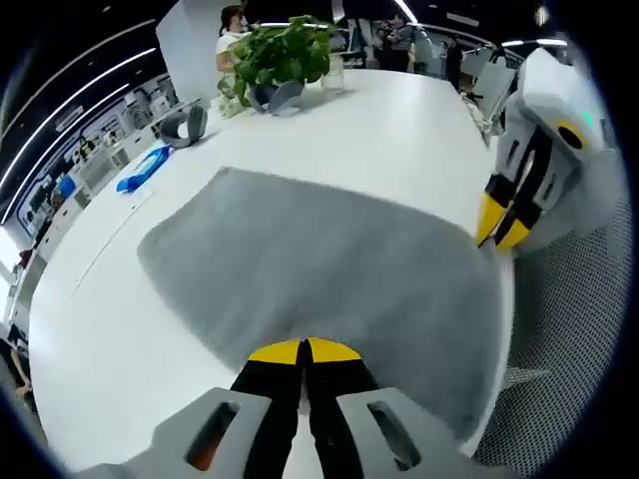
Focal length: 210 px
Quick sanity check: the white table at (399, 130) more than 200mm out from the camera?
yes
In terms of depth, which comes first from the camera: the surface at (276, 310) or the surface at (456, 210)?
surface at (276, 310)
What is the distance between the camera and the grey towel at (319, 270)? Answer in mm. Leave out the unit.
169
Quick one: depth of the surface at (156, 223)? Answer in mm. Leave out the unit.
257
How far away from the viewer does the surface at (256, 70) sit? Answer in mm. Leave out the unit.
423
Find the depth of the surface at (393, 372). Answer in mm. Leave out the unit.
107
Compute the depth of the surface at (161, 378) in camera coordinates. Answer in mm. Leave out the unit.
118
